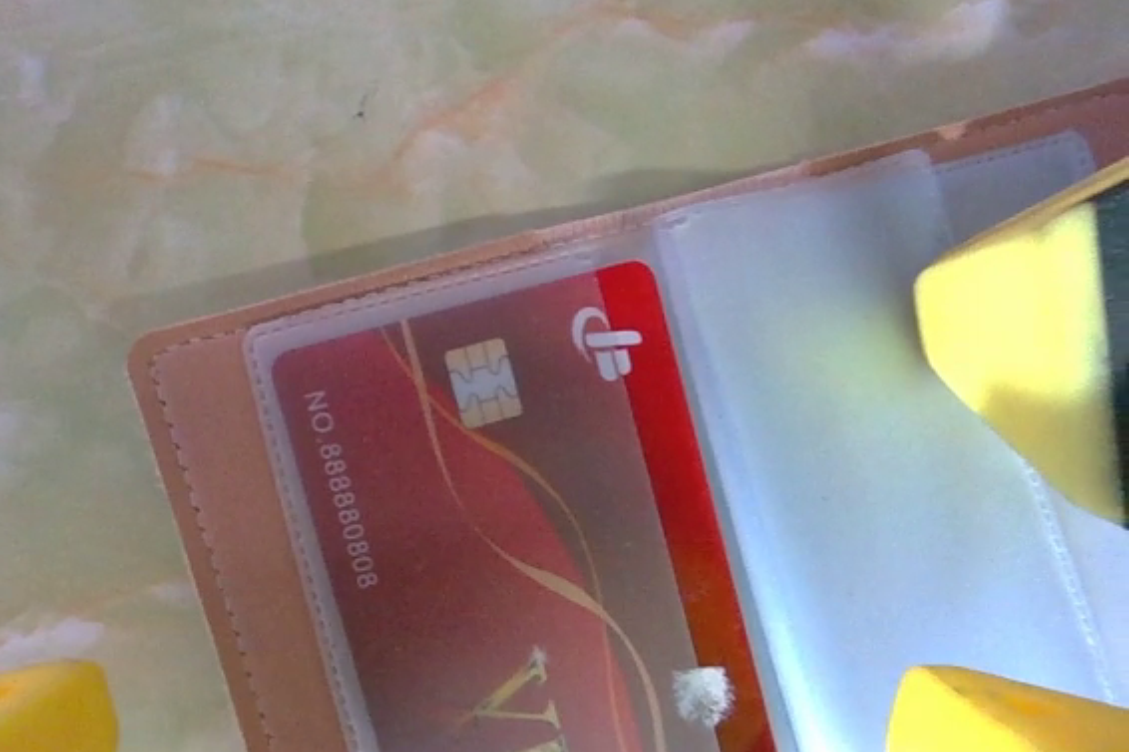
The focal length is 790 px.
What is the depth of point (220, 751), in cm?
11.6
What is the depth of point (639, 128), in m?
0.119
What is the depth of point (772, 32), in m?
0.121
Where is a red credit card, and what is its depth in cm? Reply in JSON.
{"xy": [497, 461], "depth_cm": 10.8}
